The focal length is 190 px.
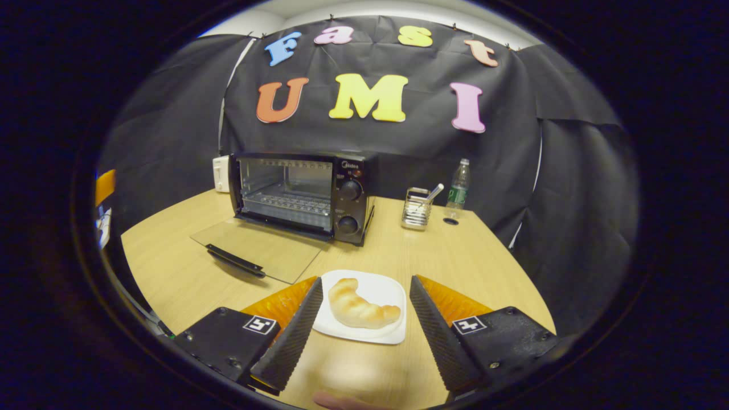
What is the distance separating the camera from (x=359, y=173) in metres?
0.313

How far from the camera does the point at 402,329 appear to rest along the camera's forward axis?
177 mm

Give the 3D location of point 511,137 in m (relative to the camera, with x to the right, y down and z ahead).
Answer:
(0.706, -0.396, 0.603)

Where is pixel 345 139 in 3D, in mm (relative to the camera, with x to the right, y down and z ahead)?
(-99, -367, 783)

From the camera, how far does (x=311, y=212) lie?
386 millimetres

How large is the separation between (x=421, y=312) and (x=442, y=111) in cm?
86.2

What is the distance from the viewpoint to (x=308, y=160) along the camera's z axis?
0.318 m

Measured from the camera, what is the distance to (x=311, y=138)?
2.604 feet

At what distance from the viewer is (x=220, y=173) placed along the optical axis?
21.45 inches

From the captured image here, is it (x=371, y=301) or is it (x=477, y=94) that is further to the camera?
(x=477, y=94)

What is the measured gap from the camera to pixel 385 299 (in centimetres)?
23.2

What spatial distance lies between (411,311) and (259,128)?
110.5cm

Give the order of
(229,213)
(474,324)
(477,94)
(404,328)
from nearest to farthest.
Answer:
(474,324) → (404,328) → (229,213) → (477,94)

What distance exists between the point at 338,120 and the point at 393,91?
1.015 ft

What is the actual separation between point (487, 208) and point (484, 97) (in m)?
0.636

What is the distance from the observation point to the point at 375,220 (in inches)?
20.61

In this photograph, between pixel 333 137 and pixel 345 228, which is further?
pixel 333 137

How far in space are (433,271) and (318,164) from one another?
317 millimetres

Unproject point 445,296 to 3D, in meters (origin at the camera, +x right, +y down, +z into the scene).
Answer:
(0.054, 0.068, 0.104)

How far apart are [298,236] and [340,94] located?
30.25 inches

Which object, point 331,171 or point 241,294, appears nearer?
point 241,294

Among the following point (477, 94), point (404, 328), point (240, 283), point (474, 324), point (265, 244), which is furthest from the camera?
point (477, 94)

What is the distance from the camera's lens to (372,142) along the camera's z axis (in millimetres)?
770
